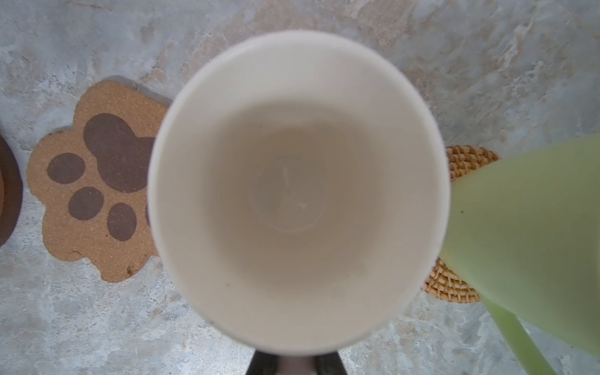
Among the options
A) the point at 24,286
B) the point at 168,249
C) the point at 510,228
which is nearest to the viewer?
the point at 168,249

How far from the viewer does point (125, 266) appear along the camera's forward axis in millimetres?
170

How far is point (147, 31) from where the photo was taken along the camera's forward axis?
0.18 m

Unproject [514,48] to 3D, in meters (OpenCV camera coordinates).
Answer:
(0.162, -0.098, 0.193)

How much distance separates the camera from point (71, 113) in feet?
0.58

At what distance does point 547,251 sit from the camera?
0.08 metres

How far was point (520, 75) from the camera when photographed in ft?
0.63

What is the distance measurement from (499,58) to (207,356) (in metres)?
0.31

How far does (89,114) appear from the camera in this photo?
17.0cm

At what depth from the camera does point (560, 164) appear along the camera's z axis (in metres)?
0.09

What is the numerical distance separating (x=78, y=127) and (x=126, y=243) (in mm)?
86

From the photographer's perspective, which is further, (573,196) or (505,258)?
(505,258)

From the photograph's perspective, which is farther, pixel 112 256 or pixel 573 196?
pixel 112 256

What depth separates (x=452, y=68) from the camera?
0.629 ft

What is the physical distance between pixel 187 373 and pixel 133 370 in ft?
0.14

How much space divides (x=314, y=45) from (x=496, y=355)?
24.8 centimetres

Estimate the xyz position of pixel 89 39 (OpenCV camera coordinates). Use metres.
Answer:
(-0.160, -0.105, 0.180)
